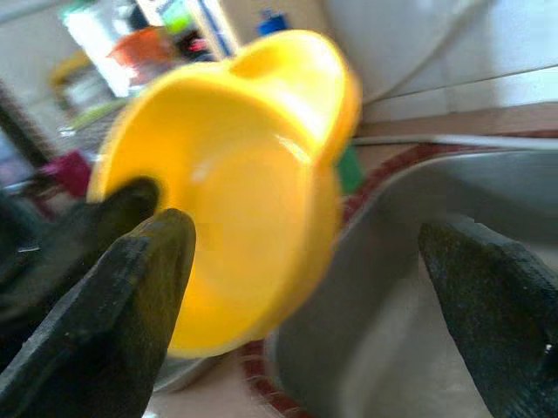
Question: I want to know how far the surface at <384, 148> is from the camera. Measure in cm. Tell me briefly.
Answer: Close to 45.6 cm.

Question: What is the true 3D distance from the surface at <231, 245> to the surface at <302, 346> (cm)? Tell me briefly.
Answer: Looks like 19.1 cm.

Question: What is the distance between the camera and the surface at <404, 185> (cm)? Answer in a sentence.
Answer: The depth is 40.7 cm.

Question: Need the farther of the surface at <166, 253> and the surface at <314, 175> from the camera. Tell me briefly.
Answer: The surface at <314, 175>, I'd say.

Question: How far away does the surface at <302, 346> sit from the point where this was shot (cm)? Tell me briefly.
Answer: Somewhere near 32.1 cm.

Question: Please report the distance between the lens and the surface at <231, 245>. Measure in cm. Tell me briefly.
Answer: About 17.1 cm from the camera.

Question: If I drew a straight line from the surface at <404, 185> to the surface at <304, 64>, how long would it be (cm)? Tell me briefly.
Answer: Somewhere around 32.1 cm.

